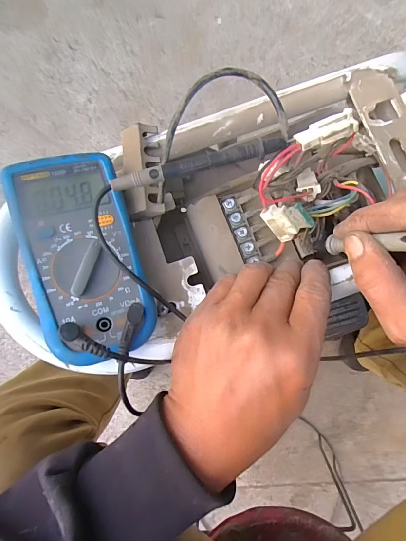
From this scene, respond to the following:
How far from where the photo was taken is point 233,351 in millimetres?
182

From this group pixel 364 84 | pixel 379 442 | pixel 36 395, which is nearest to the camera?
pixel 364 84

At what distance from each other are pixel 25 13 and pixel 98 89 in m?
0.274

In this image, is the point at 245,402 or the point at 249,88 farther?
the point at 249,88

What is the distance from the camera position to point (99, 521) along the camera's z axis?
18.2 centimetres

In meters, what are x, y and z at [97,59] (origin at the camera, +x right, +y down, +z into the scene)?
(-0.252, -0.502, 0.771)

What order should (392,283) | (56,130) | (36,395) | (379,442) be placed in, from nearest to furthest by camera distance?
(392,283)
(36,395)
(379,442)
(56,130)

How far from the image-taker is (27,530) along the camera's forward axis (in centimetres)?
19.7

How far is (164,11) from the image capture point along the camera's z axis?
2.482 ft

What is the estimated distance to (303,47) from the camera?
2.381 ft

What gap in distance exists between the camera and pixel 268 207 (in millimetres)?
224

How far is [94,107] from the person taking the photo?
0.772 meters

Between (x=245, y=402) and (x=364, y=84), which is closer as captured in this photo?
(x=245, y=402)

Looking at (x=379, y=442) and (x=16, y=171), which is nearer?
(x=16, y=171)

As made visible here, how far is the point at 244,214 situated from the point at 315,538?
43.8cm

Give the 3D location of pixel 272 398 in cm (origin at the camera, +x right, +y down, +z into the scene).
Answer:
(3.8, 7.0, 17.6)

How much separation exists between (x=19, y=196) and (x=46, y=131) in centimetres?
68.9

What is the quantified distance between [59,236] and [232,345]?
12.6 cm

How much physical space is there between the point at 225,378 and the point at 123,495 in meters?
0.091

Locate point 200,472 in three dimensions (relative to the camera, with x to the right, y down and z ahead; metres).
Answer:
(-0.001, 0.117, 0.187)

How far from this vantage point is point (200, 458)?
187 mm

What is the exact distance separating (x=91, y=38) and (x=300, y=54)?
49.2cm

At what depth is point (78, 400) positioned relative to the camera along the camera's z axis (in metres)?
0.377
